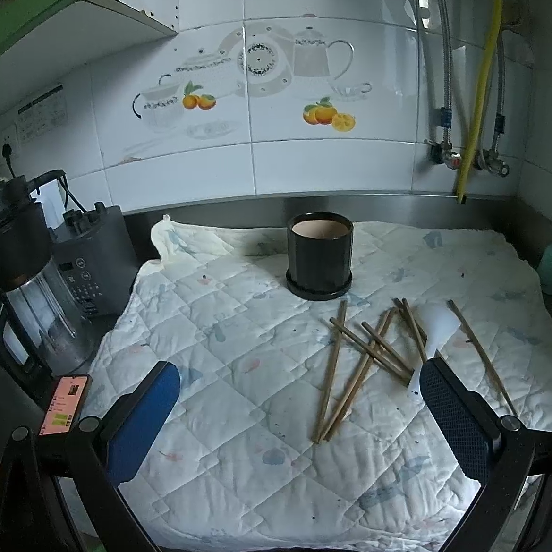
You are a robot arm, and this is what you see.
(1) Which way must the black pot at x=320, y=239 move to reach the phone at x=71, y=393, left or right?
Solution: left
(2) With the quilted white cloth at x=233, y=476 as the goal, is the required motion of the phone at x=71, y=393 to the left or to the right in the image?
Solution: right
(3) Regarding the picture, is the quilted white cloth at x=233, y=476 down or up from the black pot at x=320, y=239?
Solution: down
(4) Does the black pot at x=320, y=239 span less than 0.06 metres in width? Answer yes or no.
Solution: no
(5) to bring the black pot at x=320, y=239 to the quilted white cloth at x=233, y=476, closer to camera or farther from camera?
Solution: closer
